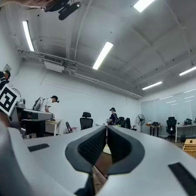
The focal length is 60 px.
> So how far away from us is the point at (134,125) in this picture (m)? Tell me briefly.
I'd estimate 3.99 m.
> Nearer to camera: the point at (63,117), or the point at (118,91)? Tell me briefly.
The point at (63,117) is the nearer one.
> How far from the camera would you say the point at (100,68) is (m)? Tell me briefly.
Roughly 3.50 m.
> Which is closer: the point at (126,40), the point at (160,72)? Tell me briefly.
the point at (126,40)
> How far from the camera would you say the point at (137,61) is (m)? Tell me briefly.
I'd estimate 2.41 m.
> Checking: how far is the point at (137,61) from the point at (126,40) (m)? Tell me briefly.
Around 1.14 m.
> Please estimate how far the point at (63,117) lies from the point at (134,125). Use m. Tell me briefly.
roughly 4.36 m
